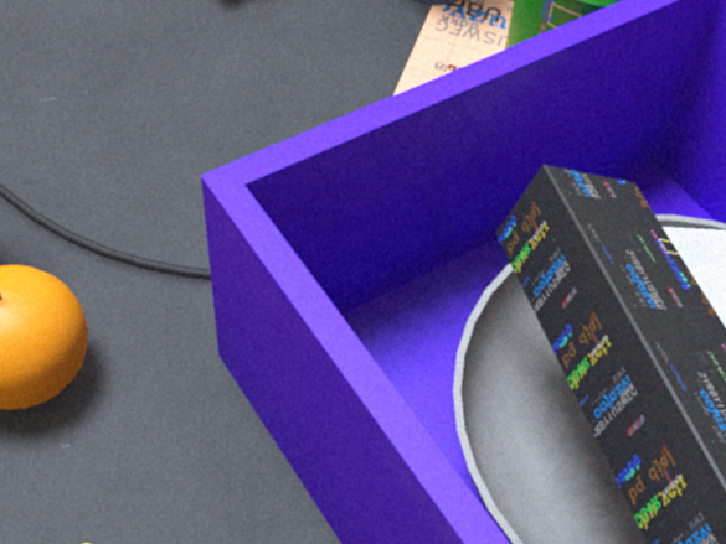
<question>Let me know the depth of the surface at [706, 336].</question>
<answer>0.365 meters</answer>
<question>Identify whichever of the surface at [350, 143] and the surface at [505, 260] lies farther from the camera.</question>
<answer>the surface at [505, 260]</answer>
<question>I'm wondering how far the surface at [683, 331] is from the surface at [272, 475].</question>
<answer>0.182 meters</answer>
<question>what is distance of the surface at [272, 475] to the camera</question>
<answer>0.453 meters</answer>
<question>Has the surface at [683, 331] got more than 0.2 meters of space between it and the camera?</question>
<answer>yes</answer>
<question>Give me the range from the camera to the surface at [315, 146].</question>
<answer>0.400 meters</answer>
